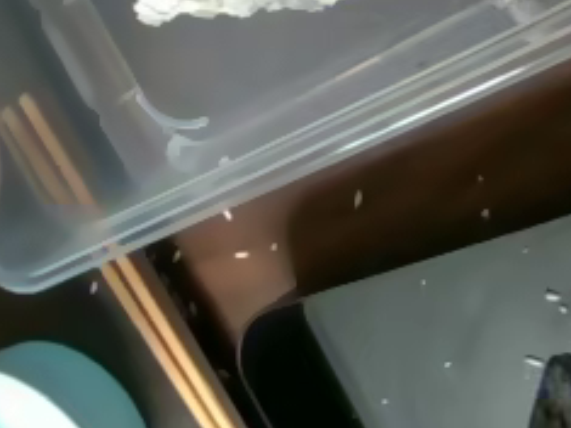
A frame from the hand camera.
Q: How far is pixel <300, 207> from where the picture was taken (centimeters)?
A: 30.7 cm
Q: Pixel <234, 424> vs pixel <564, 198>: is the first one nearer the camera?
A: no
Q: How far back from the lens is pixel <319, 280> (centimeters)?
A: 31.6 cm
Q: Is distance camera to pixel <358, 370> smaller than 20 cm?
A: no
